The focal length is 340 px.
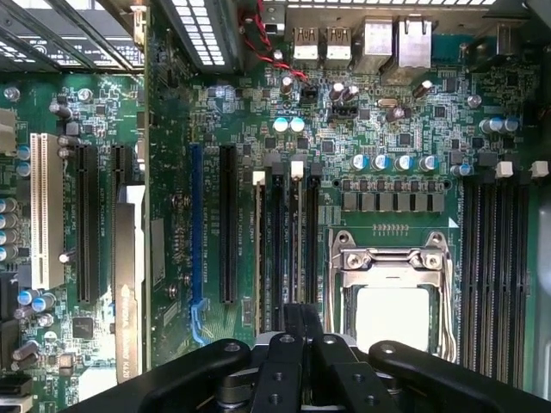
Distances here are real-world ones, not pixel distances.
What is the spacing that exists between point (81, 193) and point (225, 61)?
0.109 metres

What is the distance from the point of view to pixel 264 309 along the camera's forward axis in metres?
0.198

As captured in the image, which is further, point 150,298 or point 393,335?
point 393,335

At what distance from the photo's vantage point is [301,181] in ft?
0.627

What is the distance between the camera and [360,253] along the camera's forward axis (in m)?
0.196

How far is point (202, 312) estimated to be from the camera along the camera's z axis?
7.86 inches

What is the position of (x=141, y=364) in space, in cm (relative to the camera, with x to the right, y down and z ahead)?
(-5.2, 6.0, 13.0)

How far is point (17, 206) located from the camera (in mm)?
196

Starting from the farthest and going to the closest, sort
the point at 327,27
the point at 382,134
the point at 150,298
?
the point at 382,134, the point at 327,27, the point at 150,298

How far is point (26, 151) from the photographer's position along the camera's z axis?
0.191 meters

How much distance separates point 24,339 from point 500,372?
0.286 m

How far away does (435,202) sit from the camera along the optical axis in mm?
196

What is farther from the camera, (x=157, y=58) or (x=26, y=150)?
(x=26, y=150)

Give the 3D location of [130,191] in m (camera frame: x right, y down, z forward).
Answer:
(-0.057, -0.008, 0.133)

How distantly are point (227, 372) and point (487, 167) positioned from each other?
0.618 feet

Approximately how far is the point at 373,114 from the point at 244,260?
4.53 inches

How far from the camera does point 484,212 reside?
19.9 cm

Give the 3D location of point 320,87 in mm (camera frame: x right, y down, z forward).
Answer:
(27, -72, 198)

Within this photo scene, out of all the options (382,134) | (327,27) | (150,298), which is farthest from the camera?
(382,134)

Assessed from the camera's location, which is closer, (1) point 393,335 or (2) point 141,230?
(2) point 141,230

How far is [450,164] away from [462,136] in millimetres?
19

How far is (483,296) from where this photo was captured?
199mm

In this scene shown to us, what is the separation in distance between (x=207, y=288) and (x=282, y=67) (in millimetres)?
131
